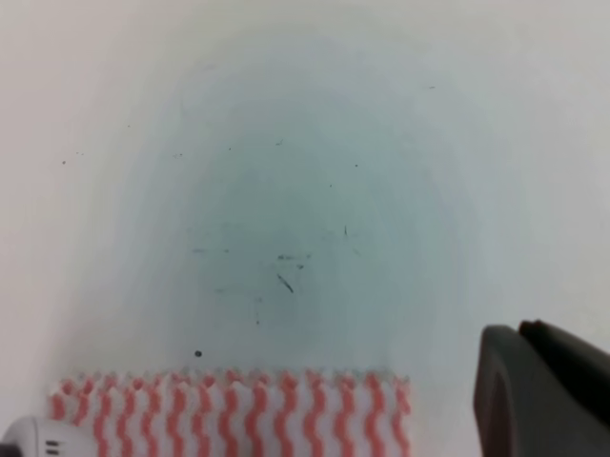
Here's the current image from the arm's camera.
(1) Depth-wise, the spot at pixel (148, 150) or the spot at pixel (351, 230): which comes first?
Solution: I'd say the spot at pixel (351, 230).
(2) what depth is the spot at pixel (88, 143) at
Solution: 14.9 inches, roughly.
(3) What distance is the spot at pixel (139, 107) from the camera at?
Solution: Maybe 14.9 inches.
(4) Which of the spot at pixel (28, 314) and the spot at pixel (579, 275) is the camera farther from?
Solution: The more distant is the spot at pixel (28, 314).
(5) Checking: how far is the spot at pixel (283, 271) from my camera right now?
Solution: Roughly 12.4 inches.
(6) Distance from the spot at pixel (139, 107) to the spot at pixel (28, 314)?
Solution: roughly 5.8 inches
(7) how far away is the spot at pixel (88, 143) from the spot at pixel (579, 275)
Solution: Roughly 11.8 inches in a straight line.
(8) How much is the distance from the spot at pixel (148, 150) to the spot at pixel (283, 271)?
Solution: 4.9 inches or so.
